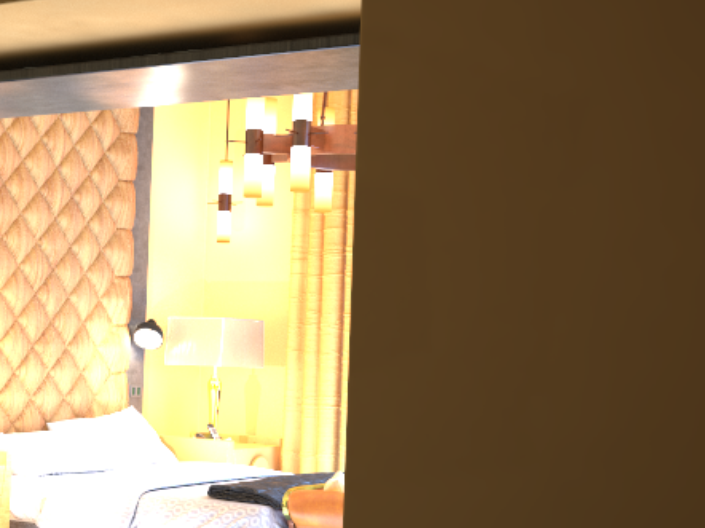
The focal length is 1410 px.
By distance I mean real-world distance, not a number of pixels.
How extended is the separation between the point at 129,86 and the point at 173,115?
435 centimetres

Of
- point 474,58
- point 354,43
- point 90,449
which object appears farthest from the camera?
point 90,449

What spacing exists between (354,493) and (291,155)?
347cm

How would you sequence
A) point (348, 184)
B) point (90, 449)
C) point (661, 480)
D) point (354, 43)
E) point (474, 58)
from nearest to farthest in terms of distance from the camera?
point (661, 480)
point (474, 58)
point (354, 43)
point (90, 449)
point (348, 184)

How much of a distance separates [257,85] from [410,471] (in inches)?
72.2

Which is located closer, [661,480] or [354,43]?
[661,480]

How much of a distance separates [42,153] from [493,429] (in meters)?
5.13

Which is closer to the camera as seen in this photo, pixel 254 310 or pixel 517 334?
pixel 517 334

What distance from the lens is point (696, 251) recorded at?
10.1 ft

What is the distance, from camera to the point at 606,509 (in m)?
3.11

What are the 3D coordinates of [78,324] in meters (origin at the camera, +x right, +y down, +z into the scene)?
(-1.59, 0.35, 8.13)

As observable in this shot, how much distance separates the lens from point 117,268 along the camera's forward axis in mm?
8475

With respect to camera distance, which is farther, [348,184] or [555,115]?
[348,184]

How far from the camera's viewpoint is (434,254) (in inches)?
132

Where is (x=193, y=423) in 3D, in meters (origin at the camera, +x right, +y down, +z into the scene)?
(-1.05, 1.06, 9.33)

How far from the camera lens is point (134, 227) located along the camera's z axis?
8.67m

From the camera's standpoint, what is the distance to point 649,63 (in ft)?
10.3

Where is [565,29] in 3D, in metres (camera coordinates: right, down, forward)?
(0.47, -0.52, 3.24)

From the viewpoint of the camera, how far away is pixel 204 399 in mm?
9358

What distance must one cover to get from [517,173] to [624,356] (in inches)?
19.0

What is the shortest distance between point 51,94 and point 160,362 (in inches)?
165

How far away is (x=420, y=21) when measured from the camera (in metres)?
3.42

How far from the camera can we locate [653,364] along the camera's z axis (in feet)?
10.1
